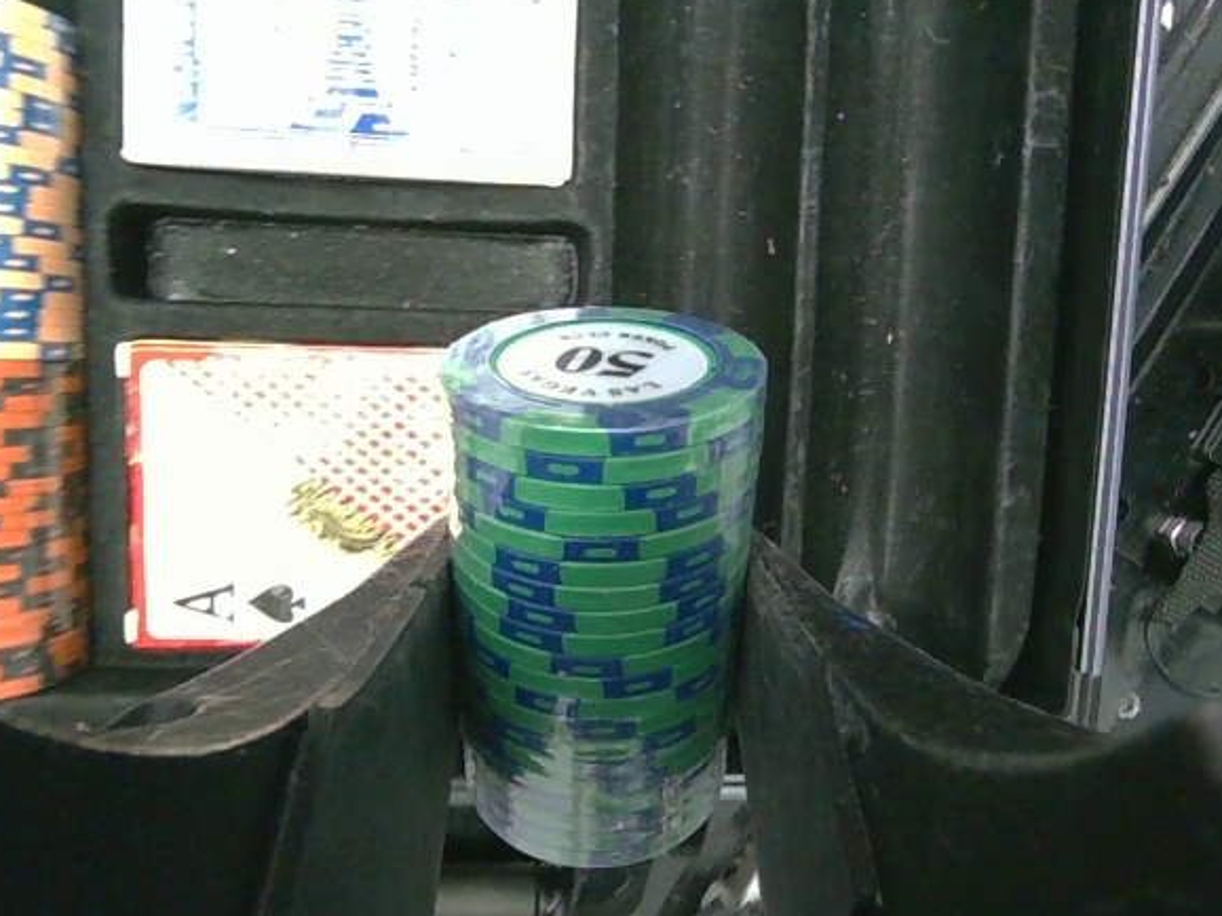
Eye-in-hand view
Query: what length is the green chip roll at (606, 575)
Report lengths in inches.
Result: 3.0 inches.
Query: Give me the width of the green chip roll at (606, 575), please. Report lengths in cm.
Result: 3.7 centimeters.
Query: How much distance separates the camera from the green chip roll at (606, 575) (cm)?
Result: 10.6 centimeters.
